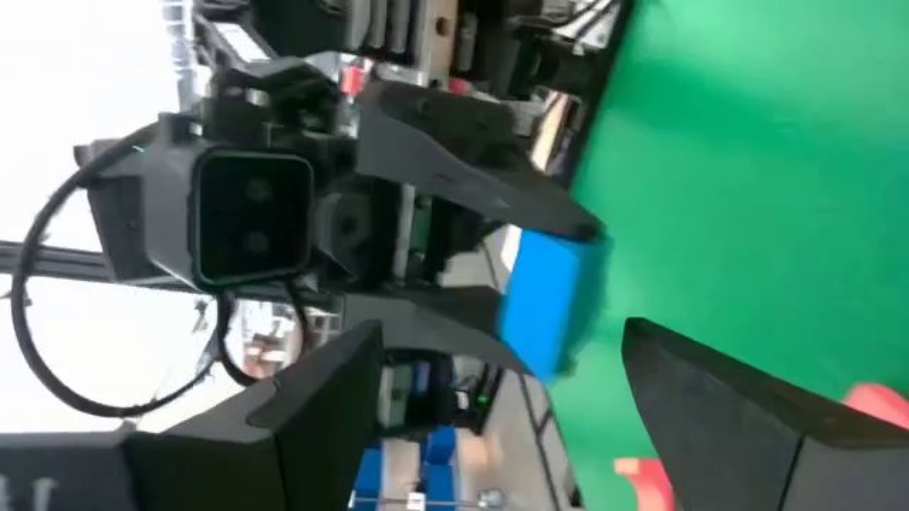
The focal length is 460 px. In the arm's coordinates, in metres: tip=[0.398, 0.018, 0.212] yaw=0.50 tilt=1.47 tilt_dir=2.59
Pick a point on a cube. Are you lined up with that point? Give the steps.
Cube: pixel (554, 298)
Going straight down, the gripper lands at: (522, 338)
Error right in the image ~ 0.014 m
Error up in the image ~ 0.003 m
Image right, in the arm's axes = (cos(yaw), sin(yaw)) = (cos(0.50), sin(0.50)) = (0.878, 0.479)
Image up, in the arm's axes = (-sin(yaw), cos(yaw)) = (-0.479, 0.878)
Move = error right * image right + error up * image up = 0.014 * (0.878, 0.479) + 0.003 * (-0.479, 0.878) = (0.011, 0.009) m
Goal = tip + move = (0.398, 0.018) + (0.011, 0.009) = (0.409, 0.027) m
Length of the move = sqrt(0.011**2 + 0.009**2) = 0.014 m
Lined up (within 0.02 m)? 0.014 < 0.02, so yes
